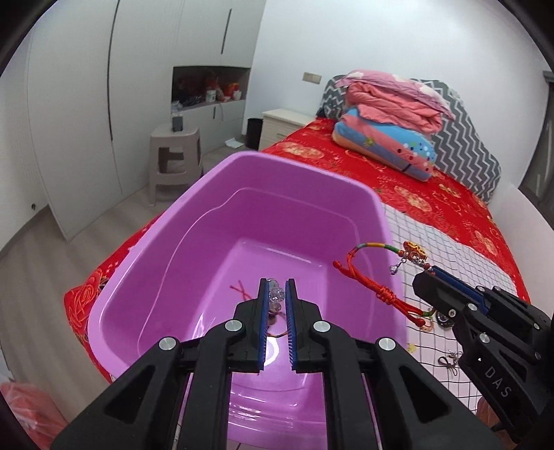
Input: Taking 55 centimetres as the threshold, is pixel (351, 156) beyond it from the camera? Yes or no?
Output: Yes.
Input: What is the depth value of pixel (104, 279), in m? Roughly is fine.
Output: About 0.31 metres.
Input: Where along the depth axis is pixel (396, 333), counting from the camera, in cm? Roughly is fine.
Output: About 15 centimetres.
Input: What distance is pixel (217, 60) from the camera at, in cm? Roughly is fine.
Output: About 132 centimetres.
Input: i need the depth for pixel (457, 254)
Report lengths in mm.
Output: About 586 millimetres.
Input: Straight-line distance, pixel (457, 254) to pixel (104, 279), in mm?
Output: About 1062 millimetres.
